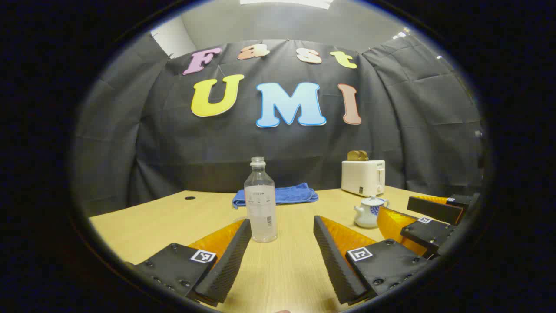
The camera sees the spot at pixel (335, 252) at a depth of 7.1 cm.
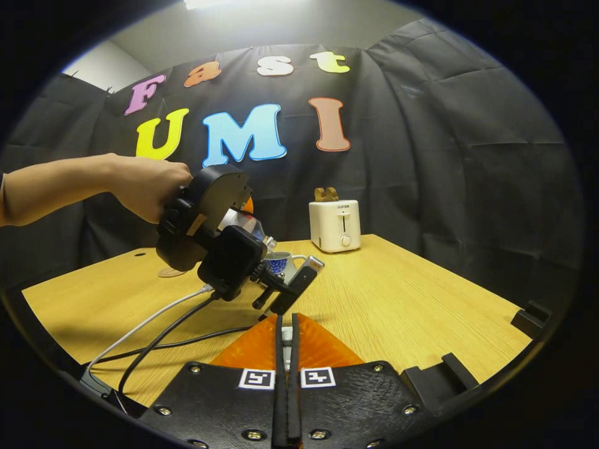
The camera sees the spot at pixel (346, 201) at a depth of 55.2 cm.
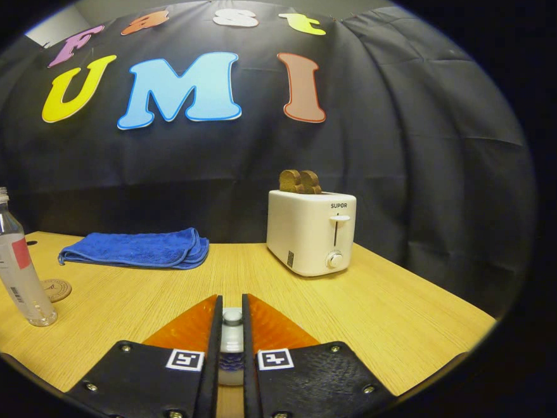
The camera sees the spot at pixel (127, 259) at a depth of 31.9 cm.
